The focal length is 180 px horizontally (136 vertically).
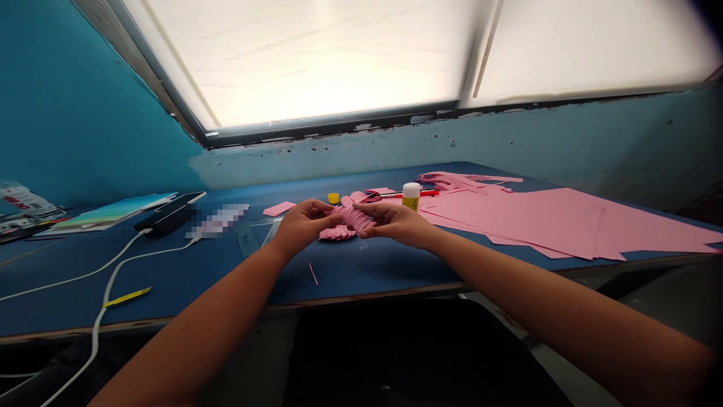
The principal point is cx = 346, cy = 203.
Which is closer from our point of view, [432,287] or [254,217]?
[432,287]

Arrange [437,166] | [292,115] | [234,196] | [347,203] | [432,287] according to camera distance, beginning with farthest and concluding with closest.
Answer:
[437,166] > [234,196] > [292,115] > [347,203] > [432,287]

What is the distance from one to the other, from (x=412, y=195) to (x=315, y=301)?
0.259 meters

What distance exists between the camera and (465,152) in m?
0.774

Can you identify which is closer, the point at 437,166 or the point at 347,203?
the point at 347,203

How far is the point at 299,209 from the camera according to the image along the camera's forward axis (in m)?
0.255

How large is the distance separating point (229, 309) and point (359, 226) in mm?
193

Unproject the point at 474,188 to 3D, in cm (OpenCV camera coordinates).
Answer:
(33.7, -5.2, 46.6)

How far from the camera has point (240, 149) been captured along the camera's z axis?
697mm

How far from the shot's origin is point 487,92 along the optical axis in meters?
0.614

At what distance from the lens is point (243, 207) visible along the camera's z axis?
0.520m

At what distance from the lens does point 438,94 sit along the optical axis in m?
0.608

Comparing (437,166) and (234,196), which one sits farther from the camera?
(437,166)

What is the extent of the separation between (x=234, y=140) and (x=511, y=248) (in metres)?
0.892

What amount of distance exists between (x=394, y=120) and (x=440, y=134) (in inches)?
8.38

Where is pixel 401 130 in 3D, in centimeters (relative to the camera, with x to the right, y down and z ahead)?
(21.6, -37.9, 69.3)

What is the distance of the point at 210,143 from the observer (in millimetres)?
679

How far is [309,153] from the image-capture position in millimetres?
724

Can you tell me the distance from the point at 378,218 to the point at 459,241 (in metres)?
0.111

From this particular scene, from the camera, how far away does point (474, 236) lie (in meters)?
0.302

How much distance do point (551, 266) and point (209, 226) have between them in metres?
0.668

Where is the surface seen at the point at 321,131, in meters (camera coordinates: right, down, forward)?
(-0.094, -0.362, 0.672)

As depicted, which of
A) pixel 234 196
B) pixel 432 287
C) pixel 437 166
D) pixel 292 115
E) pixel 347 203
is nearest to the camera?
pixel 432 287
